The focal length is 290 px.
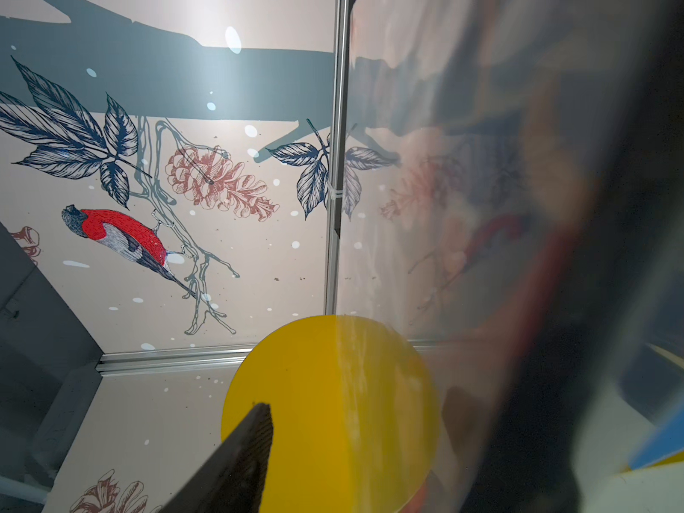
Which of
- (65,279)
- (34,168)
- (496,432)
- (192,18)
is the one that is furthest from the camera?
(65,279)

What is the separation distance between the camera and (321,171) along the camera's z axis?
18.92 inches

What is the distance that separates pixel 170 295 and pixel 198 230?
0.18 meters

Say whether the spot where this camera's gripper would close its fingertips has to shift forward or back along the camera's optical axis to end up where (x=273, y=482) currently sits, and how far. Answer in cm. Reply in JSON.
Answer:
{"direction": "forward", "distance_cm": 16.0}

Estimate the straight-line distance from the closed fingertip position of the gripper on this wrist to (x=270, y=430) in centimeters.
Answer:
3.1

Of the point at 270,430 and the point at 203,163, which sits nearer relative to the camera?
the point at 270,430

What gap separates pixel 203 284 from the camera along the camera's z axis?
24.58 inches

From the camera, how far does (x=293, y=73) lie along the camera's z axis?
1.264ft

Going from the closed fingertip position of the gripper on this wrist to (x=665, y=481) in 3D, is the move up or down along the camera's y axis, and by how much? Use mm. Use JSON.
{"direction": "down", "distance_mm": 229}

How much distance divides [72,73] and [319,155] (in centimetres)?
31.0

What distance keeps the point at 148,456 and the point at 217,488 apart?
0.75 meters

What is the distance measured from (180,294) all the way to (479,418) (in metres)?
0.63

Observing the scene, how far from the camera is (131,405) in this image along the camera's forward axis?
2.267ft

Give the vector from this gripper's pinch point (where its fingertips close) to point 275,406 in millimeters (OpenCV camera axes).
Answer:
(-72, 92, 204)

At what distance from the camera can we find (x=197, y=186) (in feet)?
1.60

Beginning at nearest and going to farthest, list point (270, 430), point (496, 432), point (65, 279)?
point (270, 430) < point (496, 432) < point (65, 279)

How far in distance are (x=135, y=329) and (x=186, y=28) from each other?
0.60 meters

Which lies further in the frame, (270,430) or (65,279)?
(65,279)

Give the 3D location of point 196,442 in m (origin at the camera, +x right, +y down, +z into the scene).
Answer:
(-0.305, 0.369, 0.649)

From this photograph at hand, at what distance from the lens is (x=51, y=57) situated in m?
0.37

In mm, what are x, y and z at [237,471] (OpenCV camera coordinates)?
(-25, 49, 74)

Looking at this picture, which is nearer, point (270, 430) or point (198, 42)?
point (270, 430)

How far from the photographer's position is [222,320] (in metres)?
0.70

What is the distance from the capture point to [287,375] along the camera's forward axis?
32.2 cm

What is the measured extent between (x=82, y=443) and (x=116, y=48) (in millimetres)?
698

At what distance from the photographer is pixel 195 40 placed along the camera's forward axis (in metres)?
0.36

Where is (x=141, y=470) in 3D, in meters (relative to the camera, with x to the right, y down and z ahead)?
(-0.392, 0.396, 0.614)
